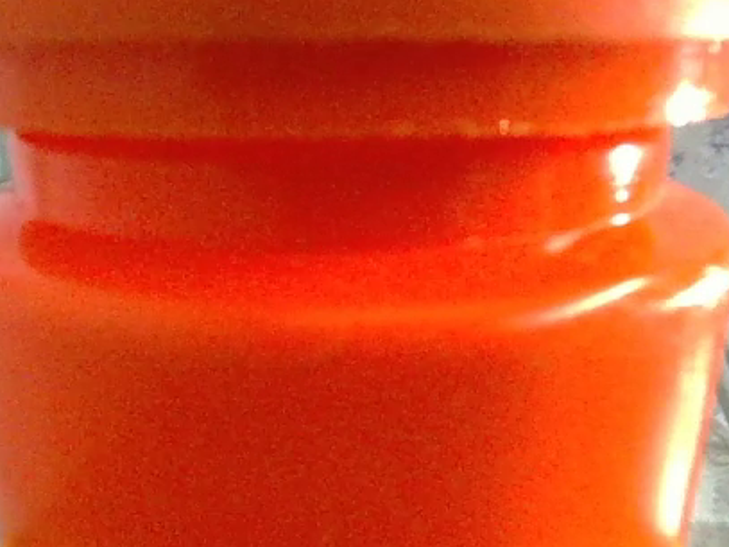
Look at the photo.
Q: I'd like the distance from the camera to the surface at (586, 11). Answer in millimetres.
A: 43 mm
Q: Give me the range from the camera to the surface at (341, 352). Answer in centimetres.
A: 4.3 cm
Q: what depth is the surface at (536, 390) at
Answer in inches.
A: 1.8 in
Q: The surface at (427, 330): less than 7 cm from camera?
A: yes
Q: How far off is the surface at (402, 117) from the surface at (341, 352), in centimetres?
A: 1.5 cm
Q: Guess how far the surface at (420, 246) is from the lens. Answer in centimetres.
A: 4.7 cm
